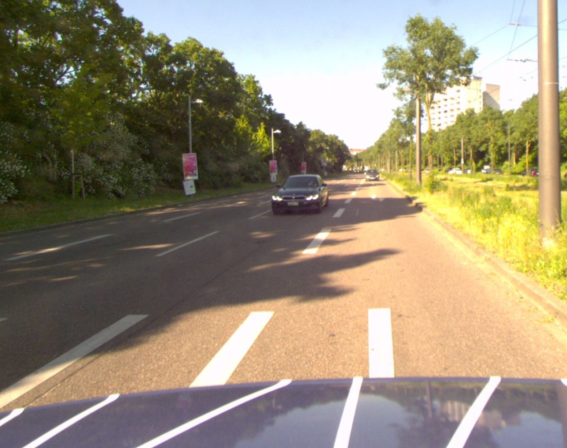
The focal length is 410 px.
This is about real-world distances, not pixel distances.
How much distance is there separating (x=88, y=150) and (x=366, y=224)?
18.0m

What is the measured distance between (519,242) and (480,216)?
8.79 feet

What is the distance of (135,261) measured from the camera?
8993mm

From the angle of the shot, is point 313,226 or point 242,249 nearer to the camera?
point 242,249

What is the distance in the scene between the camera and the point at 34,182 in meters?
18.9

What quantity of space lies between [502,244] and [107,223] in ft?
48.6

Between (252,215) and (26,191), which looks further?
(26,191)

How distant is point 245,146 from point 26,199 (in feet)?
79.0

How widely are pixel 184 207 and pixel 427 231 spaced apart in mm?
15194

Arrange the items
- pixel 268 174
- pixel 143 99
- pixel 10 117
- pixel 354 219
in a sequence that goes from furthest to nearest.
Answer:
1. pixel 268 174
2. pixel 143 99
3. pixel 10 117
4. pixel 354 219

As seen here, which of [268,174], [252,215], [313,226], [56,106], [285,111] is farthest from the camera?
[285,111]

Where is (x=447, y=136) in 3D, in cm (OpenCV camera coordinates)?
(2784, -1465, 6362)

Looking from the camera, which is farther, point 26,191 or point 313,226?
point 26,191

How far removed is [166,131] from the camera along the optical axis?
32593 millimetres

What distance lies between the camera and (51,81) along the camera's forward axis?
72.5 ft

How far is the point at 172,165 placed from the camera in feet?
98.7

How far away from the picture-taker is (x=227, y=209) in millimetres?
19991

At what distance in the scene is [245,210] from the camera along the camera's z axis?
18813mm

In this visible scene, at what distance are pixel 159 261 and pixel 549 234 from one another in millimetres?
7134

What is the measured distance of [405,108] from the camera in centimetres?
3005

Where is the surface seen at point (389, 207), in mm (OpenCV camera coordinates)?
(4649, -706, 17046)

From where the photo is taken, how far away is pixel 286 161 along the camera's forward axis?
2743 inches

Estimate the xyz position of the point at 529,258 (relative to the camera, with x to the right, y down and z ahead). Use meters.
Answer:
(3.63, 0.54, 5.51)
